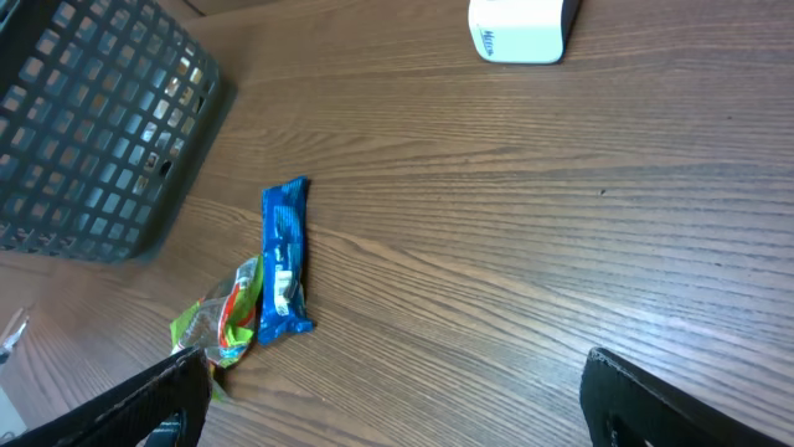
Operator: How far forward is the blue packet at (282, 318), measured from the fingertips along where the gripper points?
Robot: 10.0in
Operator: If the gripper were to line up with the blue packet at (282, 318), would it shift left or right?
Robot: left
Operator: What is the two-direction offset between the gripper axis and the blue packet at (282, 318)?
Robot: 4.5in to the left, 7.3in down
